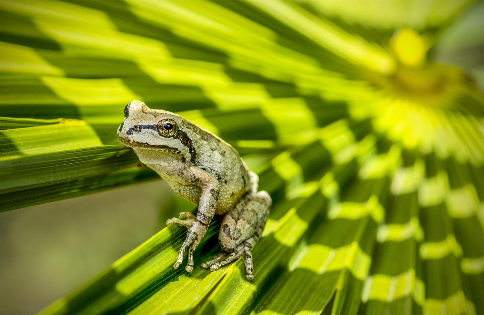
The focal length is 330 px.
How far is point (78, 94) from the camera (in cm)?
5.5
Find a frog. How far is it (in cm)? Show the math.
Position in the image: (200, 181)
Edges: (134, 100), (252, 279)
Size in the image = √((252 − 134)² + (279 − 100)²) = 214 px
Actual size ≈ 3.7 cm
Depth = focal length × actual size / size in the image = 330 × 3.7 / 214 = 5.7 cm
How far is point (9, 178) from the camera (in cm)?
4.1
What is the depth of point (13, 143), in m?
0.045
